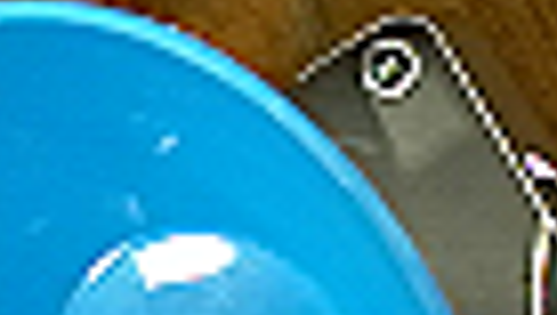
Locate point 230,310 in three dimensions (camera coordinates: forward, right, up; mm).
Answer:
(190, -12, -40)

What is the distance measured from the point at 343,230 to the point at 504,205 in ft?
1.692

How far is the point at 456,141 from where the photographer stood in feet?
2.148

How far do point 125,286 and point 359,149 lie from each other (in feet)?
1.708

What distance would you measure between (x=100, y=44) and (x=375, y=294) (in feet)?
0.241

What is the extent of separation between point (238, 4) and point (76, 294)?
95.3 centimetres

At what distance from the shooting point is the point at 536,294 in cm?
59.5

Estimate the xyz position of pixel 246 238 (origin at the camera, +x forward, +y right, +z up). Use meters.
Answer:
(0.188, -0.008, -0.021)

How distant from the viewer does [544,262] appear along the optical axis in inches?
23.48

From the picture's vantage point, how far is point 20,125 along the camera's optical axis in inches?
6.80

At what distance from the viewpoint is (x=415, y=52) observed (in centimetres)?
68.3

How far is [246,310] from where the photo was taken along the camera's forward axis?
0.616 feet

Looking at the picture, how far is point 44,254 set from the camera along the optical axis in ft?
0.656

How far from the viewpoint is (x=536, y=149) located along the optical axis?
676mm

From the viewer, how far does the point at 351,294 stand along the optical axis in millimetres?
162

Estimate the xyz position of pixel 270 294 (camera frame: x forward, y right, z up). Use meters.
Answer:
(0.185, -0.002, -0.035)
